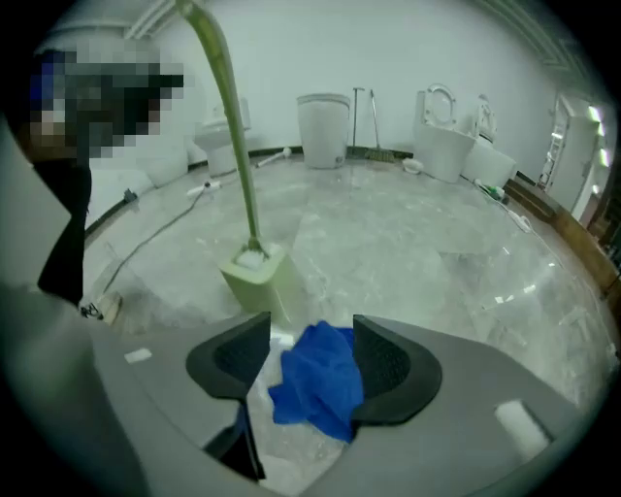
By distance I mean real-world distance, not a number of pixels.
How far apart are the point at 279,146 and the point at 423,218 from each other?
175.3 cm

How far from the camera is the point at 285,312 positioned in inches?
9.46

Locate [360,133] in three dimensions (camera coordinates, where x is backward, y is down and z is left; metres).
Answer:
(-1.343, -1.240, -0.556)

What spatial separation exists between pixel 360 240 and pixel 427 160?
46.35 inches

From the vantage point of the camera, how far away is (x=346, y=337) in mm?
213

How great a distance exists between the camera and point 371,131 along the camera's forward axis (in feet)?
4.29

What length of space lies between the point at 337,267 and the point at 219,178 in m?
1.24

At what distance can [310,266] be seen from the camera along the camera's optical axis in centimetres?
33.4

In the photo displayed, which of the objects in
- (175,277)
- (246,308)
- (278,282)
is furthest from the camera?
(175,277)

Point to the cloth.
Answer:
(318, 382)

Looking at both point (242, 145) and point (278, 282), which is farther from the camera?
point (278, 282)

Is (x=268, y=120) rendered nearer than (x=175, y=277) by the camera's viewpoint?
No

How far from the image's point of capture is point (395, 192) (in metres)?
0.63

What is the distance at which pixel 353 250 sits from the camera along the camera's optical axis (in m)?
0.36

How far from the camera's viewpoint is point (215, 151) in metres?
0.98

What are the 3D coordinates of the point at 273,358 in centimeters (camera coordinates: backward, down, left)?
(-19.5, 17.9, 5.9)

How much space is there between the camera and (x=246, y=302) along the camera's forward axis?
0.729 feet

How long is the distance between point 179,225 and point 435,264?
3.050 ft

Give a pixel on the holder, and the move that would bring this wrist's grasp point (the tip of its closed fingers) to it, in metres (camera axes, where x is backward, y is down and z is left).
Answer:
(257, 277), offset (-0.075, -0.012, 0.061)
